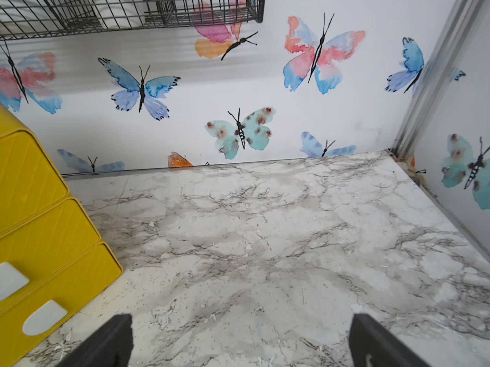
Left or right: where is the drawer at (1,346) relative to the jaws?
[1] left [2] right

[1] left

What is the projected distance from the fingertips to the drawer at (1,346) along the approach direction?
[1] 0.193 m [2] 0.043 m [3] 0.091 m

[3] 0.091 m

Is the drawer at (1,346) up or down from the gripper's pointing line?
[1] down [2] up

[1] down

